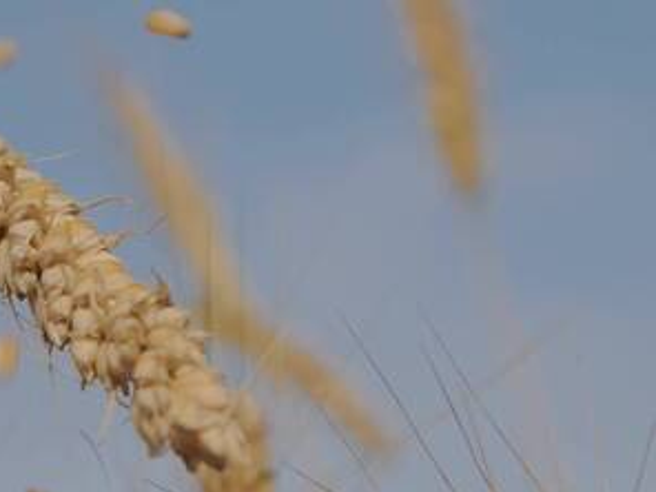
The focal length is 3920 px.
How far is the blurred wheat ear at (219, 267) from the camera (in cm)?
85.6
